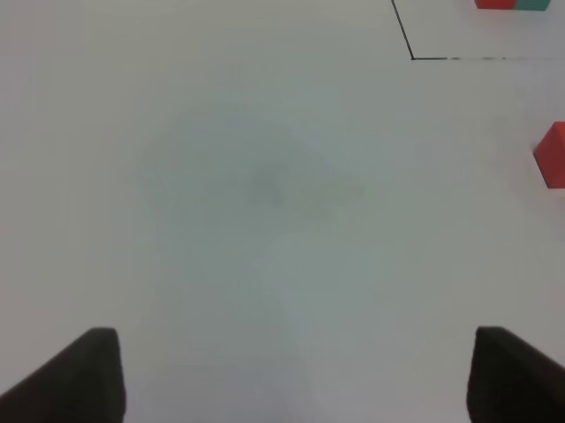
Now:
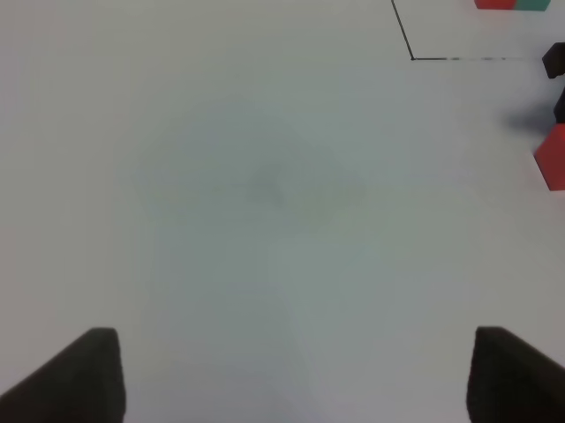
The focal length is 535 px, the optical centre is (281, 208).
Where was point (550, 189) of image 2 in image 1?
[549, 187]
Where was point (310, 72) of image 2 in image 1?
[309, 72]
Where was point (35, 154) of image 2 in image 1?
[35, 154]
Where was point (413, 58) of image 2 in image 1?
[413, 58]
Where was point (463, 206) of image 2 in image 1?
[463, 206]
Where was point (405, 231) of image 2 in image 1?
[405, 230]
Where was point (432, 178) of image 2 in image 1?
[431, 178]
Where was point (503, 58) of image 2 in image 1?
[503, 58]
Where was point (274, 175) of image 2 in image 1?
[274, 175]
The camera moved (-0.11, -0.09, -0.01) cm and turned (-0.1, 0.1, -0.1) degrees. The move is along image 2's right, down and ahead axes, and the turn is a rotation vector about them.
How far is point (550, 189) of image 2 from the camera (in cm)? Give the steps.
In image 1: (549, 187)
Lens distortion: small
Corrected for the turn = (549, 187) rotated by (0.1, -0.1, 0.1) degrees = (548, 187)
Disparity in x = 548 - 550 = -2 px, too small to triangulate
Depth ≈ 44.4 cm
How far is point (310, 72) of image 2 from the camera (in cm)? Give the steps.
In image 1: (309, 72)
Lens distortion: small
Corrected for the turn = (309, 72) rotated by (0.1, -0.1, 0.1) degrees = (308, 71)
Disparity in x = 308 - 310 = -2 px, too small to triangulate
Depth ≈ 50.3 cm
